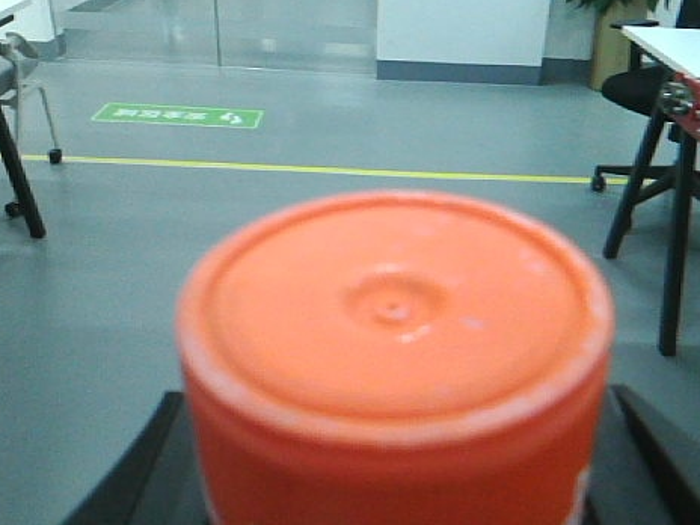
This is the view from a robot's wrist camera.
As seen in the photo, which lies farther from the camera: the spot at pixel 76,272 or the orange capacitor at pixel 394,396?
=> spot at pixel 76,272
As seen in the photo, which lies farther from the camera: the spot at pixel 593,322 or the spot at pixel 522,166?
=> spot at pixel 522,166
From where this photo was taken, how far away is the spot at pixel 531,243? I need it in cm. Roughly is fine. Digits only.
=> 9
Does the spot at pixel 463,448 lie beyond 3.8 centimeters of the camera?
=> Yep.
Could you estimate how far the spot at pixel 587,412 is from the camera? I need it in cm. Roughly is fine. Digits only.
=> 8
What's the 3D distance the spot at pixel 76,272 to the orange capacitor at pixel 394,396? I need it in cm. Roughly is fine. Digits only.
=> 238
